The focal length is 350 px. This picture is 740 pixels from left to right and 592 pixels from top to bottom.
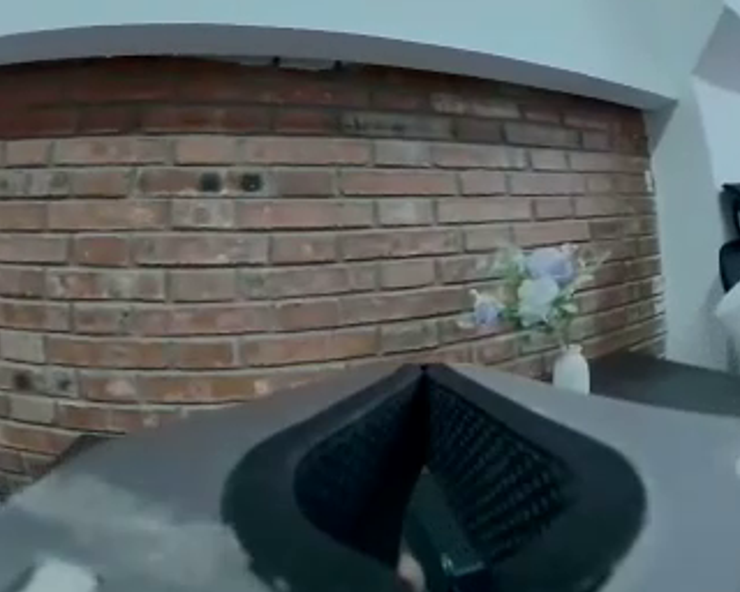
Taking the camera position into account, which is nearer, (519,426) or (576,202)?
(519,426)

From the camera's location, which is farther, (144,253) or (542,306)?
(144,253)

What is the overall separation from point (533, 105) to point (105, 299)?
94.9cm

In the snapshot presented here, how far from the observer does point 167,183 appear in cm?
53.7

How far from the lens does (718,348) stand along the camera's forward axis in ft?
2.298

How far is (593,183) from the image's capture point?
72.6 centimetres

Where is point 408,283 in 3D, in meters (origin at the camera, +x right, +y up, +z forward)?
(0.070, 0.022, 0.650)

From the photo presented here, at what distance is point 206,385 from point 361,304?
11.76 inches

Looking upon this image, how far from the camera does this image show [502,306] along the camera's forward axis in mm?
527

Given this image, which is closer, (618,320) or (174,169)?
(174,169)

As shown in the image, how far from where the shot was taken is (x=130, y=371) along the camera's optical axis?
56.4 cm

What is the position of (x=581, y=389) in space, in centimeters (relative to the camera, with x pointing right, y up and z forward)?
(34.7, -17.6, 54.8)

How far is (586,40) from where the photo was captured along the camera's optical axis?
20.67 inches

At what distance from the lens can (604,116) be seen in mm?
716

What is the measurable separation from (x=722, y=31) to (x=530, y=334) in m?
0.978

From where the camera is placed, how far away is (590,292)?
755 millimetres

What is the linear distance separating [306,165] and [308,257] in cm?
16.3

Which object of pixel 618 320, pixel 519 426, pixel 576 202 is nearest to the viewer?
pixel 519 426

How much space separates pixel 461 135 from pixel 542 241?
0.297 m

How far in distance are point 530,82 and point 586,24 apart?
0.682ft

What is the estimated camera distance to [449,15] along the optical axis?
458mm

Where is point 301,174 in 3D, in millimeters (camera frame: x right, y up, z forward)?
(-123, 206, 582)

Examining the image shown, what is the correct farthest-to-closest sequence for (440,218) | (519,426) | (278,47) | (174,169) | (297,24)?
1. (440,218)
2. (174,169)
3. (278,47)
4. (297,24)
5. (519,426)
